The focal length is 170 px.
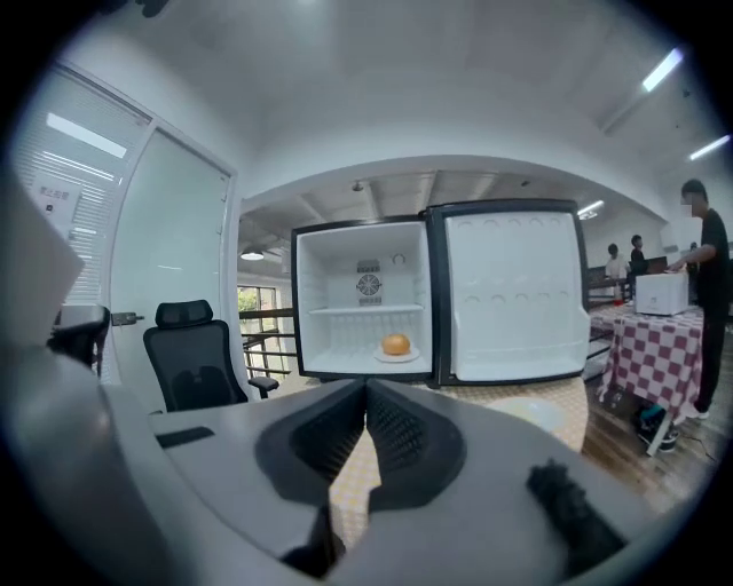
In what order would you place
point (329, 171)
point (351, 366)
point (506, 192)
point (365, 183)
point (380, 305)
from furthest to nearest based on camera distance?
point (506, 192)
point (365, 183)
point (329, 171)
point (380, 305)
point (351, 366)

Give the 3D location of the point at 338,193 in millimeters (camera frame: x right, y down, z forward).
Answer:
(-694, -2227, 3535)

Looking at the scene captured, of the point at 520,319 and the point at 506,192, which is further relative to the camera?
the point at 506,192

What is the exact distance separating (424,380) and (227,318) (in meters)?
1.571

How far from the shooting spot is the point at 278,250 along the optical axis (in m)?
4.277

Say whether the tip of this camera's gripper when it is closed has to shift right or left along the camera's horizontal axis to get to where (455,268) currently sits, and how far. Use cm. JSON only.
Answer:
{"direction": "right", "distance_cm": 19.9}

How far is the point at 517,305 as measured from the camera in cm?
31.6

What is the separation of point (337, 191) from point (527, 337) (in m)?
4.063

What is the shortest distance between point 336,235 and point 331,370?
396 mm

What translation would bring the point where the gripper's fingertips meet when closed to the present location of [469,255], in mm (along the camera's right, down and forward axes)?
(230, -137, 245)

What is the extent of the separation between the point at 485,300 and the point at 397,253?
367mm

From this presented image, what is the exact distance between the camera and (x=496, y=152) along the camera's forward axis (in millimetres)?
1058

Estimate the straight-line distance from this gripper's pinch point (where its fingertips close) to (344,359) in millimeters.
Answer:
474

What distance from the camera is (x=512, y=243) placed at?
31.6 centimetres

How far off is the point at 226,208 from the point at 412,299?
177.3 centimetres

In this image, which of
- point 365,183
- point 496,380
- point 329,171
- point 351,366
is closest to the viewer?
point 496,380

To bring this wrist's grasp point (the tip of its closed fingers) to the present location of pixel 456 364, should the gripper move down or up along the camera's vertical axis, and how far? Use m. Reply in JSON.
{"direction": "down", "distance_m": 0.114}

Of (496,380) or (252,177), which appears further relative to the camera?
(252,177)

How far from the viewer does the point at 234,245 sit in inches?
51.98

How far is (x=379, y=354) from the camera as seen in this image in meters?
0.557

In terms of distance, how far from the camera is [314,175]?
1.308 m

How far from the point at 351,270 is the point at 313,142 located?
1.632 m

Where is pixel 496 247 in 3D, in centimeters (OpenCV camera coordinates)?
(28.5, -10.2, 33.0)

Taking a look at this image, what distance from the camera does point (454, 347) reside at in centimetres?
36.5

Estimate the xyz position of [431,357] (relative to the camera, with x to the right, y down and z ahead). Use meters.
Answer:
(0.165, 0.173, 0.432)

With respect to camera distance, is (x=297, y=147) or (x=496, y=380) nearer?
(x=496, y=380)

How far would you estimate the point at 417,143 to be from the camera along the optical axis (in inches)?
46.22
